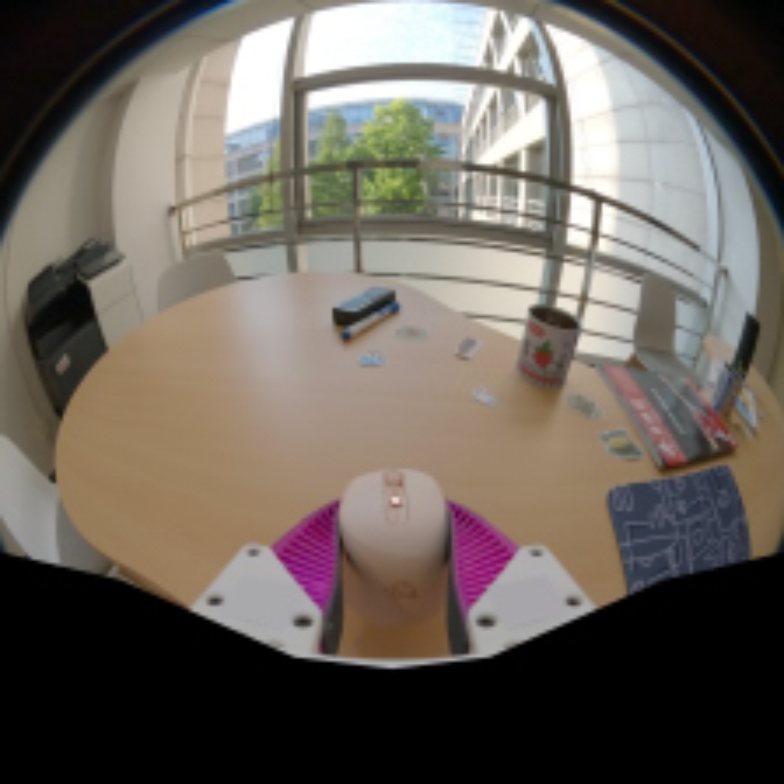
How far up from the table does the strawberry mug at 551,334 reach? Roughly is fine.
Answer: 82mm.
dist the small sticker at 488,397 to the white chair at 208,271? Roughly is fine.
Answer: 1190mm.
